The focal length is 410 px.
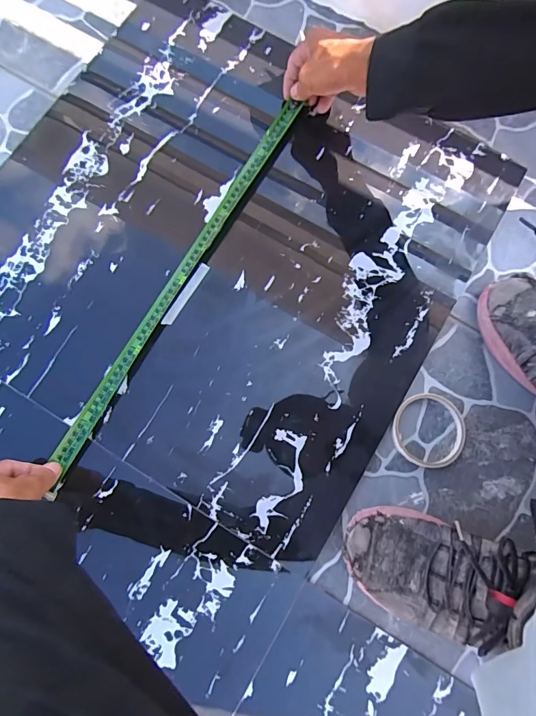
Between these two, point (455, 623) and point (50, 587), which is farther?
point (455, 623)

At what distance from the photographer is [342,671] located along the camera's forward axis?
0.432 meters

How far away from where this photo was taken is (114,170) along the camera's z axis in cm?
54.0

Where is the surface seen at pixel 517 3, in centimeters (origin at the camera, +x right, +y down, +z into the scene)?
(18.0, -25.5, 29.8)

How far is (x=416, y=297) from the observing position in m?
0.514

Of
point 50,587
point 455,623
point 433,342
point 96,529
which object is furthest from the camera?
point 433,342

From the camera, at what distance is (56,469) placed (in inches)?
17.56

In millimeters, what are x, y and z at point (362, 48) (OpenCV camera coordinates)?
(100, -327, 436)

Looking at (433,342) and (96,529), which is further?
(433,342)

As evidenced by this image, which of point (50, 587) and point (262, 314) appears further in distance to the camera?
point (262, 314)

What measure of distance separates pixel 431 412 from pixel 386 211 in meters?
0.263

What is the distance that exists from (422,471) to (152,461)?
0.314 meters

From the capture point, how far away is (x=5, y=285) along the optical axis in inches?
19.71

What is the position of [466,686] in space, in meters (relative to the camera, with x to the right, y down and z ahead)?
(0.209, 0.345, 0.430)

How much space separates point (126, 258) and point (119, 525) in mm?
318

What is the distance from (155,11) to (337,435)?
0.651 metres

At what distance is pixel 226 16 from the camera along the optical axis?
587mm

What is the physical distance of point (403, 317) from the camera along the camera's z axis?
0.508 meters

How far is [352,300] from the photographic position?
20.05 inches

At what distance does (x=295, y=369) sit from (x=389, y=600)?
0.262 m

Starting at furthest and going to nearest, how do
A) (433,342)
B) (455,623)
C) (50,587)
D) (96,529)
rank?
(433,342) → (96,529) → (455,623) → (50,587)

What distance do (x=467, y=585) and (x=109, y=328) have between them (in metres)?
0.475

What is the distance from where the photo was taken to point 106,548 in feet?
1.451
